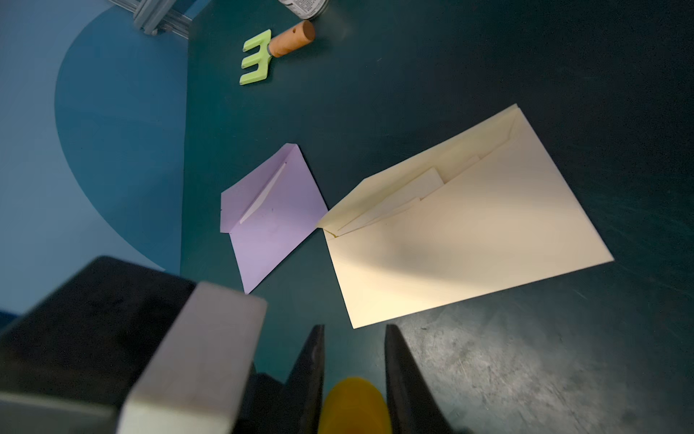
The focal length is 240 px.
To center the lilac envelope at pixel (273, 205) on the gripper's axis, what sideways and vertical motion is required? 117 millimetres left, then 76 millimetres down
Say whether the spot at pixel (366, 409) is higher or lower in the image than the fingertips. lower
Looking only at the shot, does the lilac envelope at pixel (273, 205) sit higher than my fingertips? yes
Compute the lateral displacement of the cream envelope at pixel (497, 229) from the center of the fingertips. 112 millimetres right
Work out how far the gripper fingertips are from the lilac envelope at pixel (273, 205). 293 millimetres
